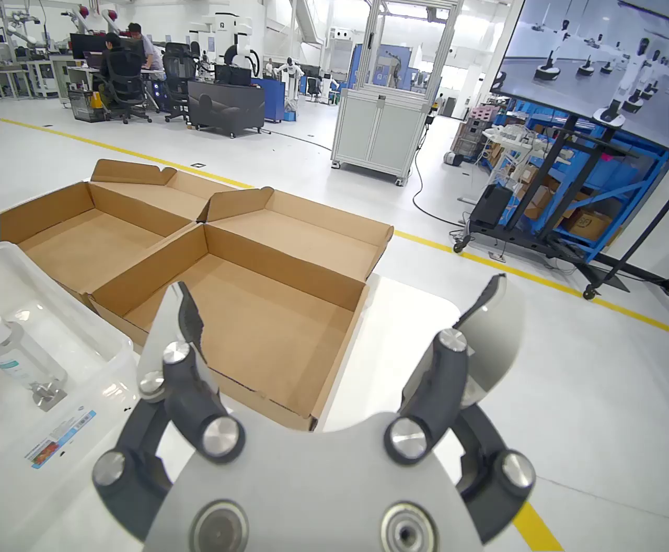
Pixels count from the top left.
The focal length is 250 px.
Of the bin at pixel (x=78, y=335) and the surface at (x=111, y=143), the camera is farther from the surface at (x=111, y=143).
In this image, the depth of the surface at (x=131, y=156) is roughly 2.25 m.
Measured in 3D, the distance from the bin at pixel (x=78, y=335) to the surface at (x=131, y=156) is 2.66 m.
